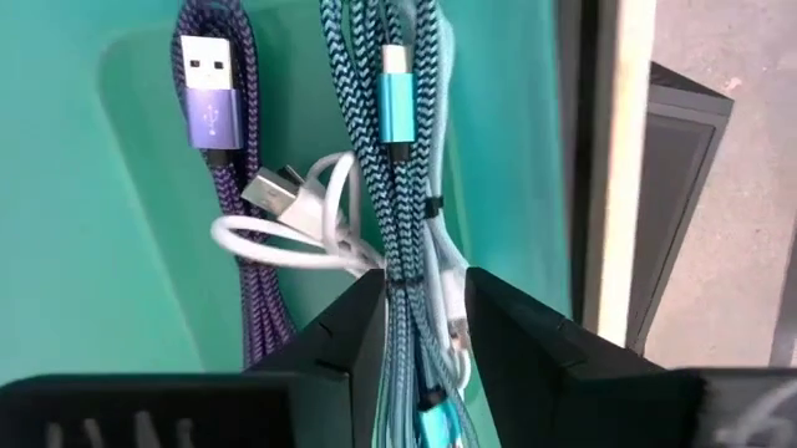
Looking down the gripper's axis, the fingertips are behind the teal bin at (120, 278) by three centimetres.
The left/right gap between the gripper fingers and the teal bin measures eleven centimetres to the left.
